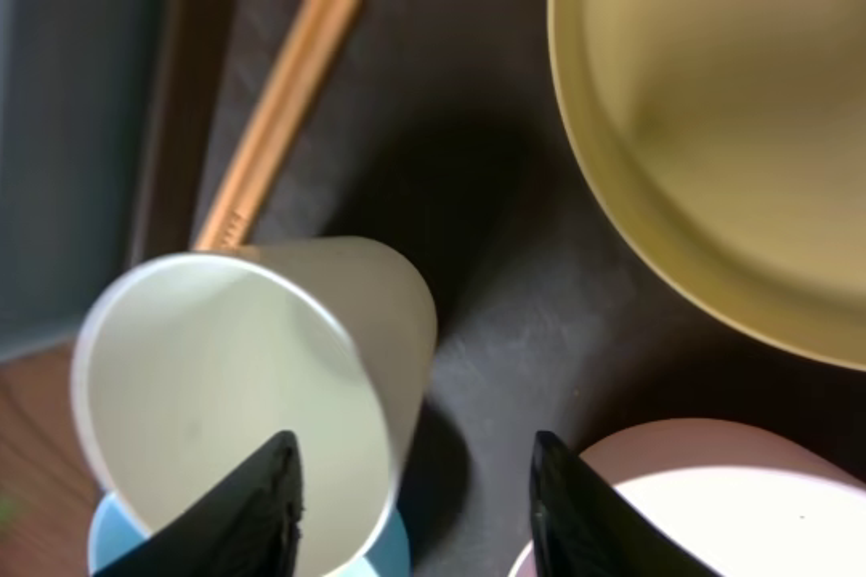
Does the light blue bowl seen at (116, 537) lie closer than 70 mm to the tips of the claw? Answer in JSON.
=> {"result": false}
